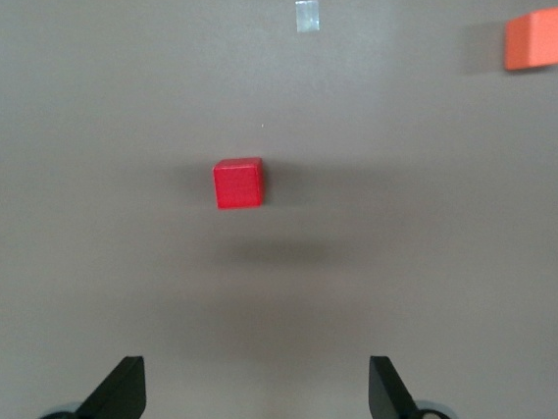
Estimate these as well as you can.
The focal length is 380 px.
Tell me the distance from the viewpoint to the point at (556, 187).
Somewhere near 44.5 cm.

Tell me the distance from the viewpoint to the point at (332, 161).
Somewhere near 45.0 cm.

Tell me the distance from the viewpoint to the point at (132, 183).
Somewhere near 46.9 cm.

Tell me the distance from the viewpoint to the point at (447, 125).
Somewhere near 43.2 cm.

